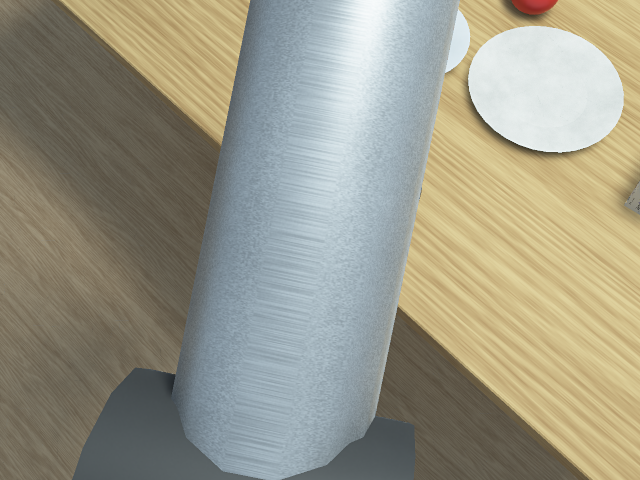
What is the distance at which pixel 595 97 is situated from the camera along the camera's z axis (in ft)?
3.085

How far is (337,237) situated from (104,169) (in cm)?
147.4

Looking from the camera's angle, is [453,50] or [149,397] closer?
[149,397]

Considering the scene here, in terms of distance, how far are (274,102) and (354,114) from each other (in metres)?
0.029

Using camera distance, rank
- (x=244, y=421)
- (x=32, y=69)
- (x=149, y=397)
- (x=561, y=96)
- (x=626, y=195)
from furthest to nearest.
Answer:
1. (x=32, y=69)
2. (x=561, y=96)
3. (x=626, y=195)
4. (x=149, y=397)
5. (x=244, y=421)

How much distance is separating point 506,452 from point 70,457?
861 millimetres

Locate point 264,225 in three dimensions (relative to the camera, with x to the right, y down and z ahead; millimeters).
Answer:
(-20, -5, 241)

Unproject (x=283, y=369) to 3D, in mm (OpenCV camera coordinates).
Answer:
(-13, 45, 239)

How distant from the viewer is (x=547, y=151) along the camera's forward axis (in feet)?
2.938

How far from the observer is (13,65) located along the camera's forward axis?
173.4cm

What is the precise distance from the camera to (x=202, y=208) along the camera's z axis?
157.0 cm

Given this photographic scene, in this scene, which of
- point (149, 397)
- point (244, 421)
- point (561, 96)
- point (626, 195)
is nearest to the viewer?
point (244, 421)

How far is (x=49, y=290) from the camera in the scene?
148.4 centimetres

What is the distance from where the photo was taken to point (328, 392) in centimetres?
24.4

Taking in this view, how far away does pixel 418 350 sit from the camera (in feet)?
4.708

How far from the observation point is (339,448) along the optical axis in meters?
0.250

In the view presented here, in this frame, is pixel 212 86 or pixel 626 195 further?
pixel 212 86

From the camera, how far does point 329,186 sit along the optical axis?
0.780 ft

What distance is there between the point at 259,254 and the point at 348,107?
6.0 centimetres

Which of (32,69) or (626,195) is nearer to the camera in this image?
(626,195)

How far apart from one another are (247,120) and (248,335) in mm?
78

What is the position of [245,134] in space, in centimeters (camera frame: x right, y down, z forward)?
(-2.7, -3.8, 24.8)

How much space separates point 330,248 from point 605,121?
79.5cm
